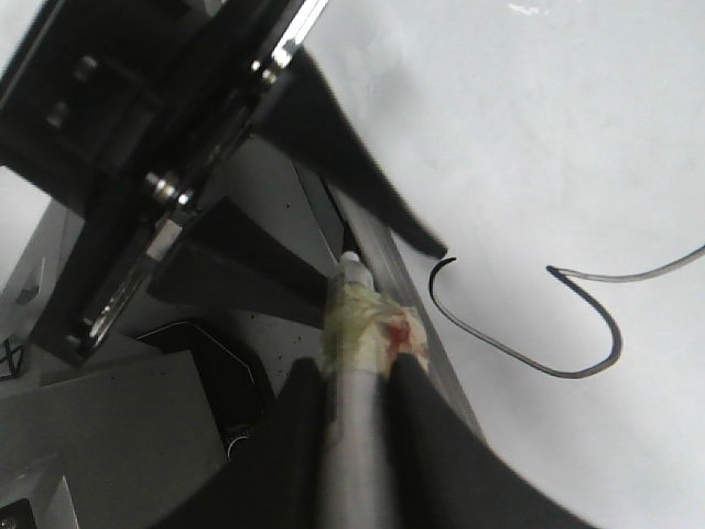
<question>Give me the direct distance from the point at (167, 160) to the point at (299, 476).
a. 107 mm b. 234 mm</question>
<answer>a</answer>
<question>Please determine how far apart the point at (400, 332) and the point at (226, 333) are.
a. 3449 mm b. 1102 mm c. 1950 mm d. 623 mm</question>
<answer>b</answer>
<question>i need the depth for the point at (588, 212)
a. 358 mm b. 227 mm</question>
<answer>b</answer>
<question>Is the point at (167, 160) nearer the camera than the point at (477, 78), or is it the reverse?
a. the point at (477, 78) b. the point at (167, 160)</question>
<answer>b</answer>
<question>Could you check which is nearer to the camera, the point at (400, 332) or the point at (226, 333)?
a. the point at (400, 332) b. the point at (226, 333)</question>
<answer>a</answer>
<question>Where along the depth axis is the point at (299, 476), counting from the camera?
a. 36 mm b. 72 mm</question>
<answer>b</answer>
